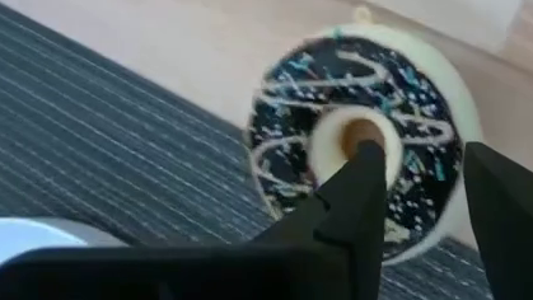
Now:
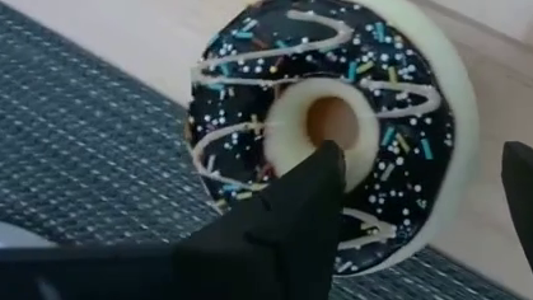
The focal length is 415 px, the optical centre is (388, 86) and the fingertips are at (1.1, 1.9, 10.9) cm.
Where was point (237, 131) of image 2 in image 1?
[288, 142]
